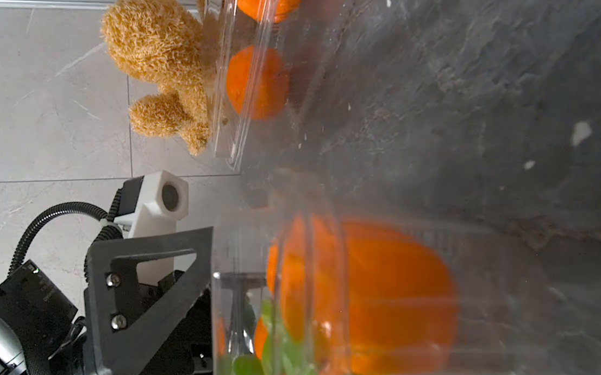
How far is point (423, 204) from me, looking through this camera, in centimeters?
18.1 cm
Tell me the distance from the viewpoint to point (461, 83). Answer in centimeters.
16.0 cm
Can you tell how far point (255, 10) is from the camera, in centimeters?
26.1 cm
Point (84, 99) is how far from point (519, 280), in centimeters?
61.2 cm
How far away does point (534, 76) sit from the point where this was shot, in centimeters?
13.4 cm
